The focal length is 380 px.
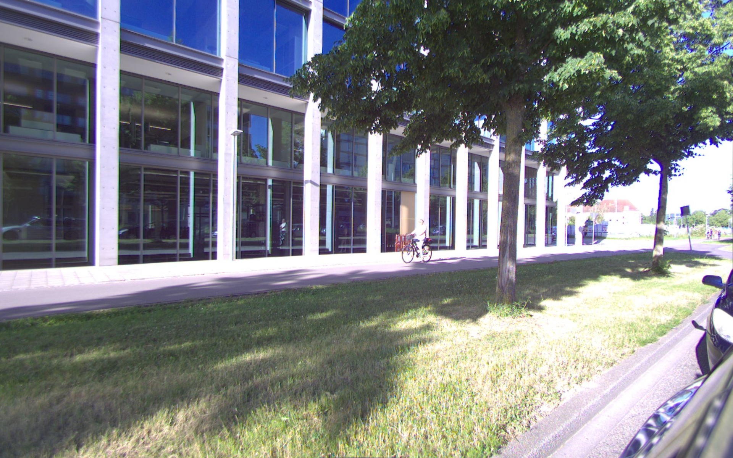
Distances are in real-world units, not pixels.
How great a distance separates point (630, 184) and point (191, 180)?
18.7 m

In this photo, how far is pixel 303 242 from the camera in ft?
54.2

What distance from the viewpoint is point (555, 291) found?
839 centimetres

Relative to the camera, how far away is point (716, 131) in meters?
11.6

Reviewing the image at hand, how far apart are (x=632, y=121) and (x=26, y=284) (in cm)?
1644

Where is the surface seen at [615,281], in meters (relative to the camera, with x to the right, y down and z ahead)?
(6.72, 1.45, 10.05)

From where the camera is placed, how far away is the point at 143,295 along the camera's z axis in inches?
301

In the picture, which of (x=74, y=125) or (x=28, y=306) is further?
(x=74, y=125)

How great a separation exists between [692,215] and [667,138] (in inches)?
604

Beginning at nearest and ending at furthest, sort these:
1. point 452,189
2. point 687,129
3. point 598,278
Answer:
point 598,278 → point 687,129 → point 452,189

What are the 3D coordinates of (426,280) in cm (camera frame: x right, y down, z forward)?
(172, 143, 1006)

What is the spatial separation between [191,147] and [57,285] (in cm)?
960

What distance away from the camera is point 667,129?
12.7 metres

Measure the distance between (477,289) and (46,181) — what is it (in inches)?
534

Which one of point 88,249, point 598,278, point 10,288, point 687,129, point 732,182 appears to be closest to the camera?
point 10,288

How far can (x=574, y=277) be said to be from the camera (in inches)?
432

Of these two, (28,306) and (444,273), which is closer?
(28,306)

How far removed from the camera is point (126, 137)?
2418 cm

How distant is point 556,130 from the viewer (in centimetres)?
1599

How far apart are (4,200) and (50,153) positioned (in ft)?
6.13

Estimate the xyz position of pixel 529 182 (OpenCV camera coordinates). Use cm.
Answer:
(1462, -357, 3305)

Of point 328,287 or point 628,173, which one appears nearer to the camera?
point 328,287

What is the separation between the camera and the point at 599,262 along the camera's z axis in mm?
15470
